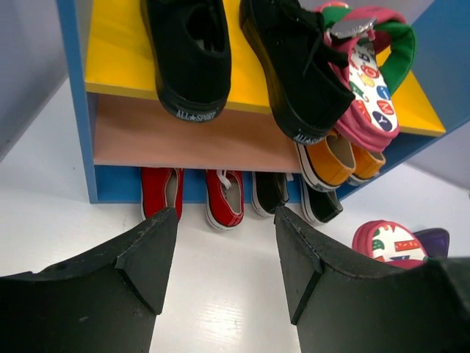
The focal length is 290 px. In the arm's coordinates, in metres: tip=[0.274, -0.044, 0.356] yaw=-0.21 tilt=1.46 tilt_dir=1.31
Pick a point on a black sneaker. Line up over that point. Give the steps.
Black sneaker: pixel (186, 29)
Spot straight below the gripper: (150, 308)
Offset right in the picture ≈ -0.034 m, ignoring height (the point only appears right of the landing spot because of the viewpoint)
Offset up in the picture ≈ 0.154 m
Picture right, in the arm's axes = (cos(yaw), sin(yaw)) = (cos(-0.21), sin(-0.21)) = (0.978, -0.208)
Picture up, in the arm's axes = (-sin(yaw), cos(yaw)) = (0.208, 0.978)
Move = offset right * picture right + offset up * picture up = -0.034 * (0.978, -0.208) + 0.154 * (0.208, 0.978) = (-0.001, 0.158) m
New position = tip + move = (0.274, -0.044) + (-0.001, 0.158) = (0.273, 0.114) m
Length of the move = sqrt((-0.001)^2 + 0.158^2) = 0.158 m
Lined up already (within 0.02 m)? 0.158 >= 0.02, so no
